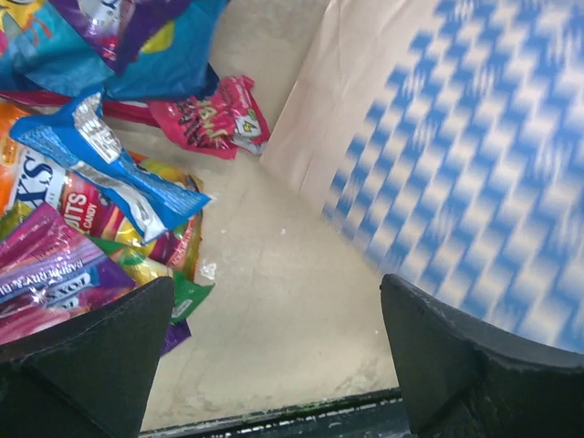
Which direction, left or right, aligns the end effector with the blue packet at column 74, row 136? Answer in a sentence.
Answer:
With respect to the fingers, the blue packet at column 74, row 136 is located on the left.
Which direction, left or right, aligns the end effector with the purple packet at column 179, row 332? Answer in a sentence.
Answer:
With respect to the fingers, the purple packet at column 179, row 332 is located on the left.
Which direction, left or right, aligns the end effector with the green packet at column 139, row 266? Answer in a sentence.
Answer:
With respect to the fingers, the green packet at column 139, row 266 is located on the left.
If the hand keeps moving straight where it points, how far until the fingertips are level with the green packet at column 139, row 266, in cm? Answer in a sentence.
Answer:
Looking down the gripper's axis, the fingertips are behind the green packet at column 139, row 266 by 7.7 centimeters.
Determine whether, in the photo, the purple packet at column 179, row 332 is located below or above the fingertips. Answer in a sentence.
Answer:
The purple packet at column 179, row 332 appears below the fingertips in the photo.
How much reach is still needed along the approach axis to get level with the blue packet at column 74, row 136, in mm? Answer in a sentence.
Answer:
The fingertips would draw level with the blue packet at column 74, row 136 after a forward move of 99 millimeters.
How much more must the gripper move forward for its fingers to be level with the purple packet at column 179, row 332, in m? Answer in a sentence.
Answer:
Measured along the approach axis, the fingertips are short of the purple packet at column 179, row 332 by 0.044 meters.
